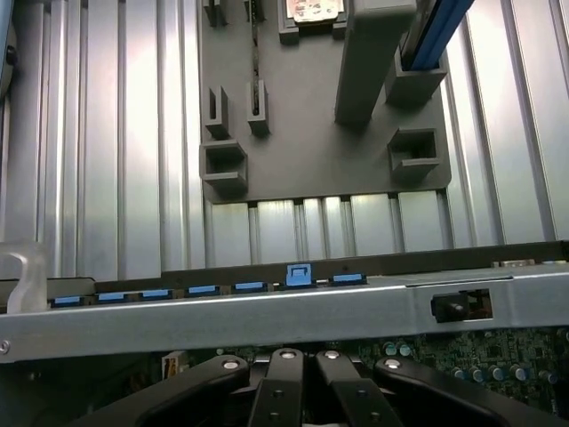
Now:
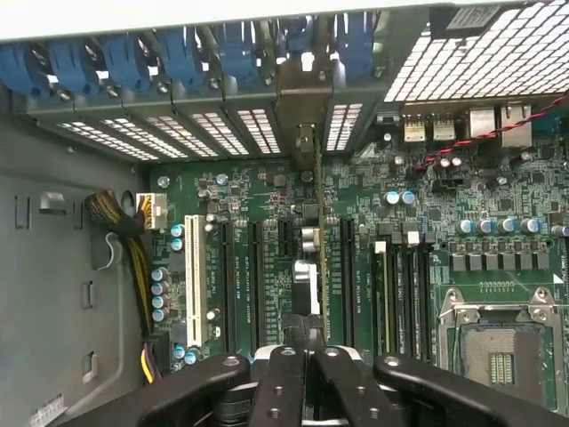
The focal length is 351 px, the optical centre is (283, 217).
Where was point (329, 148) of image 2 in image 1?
hidden
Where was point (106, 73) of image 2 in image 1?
hidden
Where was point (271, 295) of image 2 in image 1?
out of view
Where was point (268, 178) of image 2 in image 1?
hidden
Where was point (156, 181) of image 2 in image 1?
hidden
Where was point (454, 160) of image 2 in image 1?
hidden
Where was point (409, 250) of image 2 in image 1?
hidden
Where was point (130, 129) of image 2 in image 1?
hidden
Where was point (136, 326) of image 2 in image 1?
out of view
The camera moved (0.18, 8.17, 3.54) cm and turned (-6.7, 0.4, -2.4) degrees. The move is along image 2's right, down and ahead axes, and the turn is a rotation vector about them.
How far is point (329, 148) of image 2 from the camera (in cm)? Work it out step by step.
In image 1: hidden, so can't triangulate
Depth: about 21.8 cm
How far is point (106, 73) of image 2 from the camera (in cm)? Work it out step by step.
In image 1: hidden, so can't triangulate
Depth: about 13.3 cm
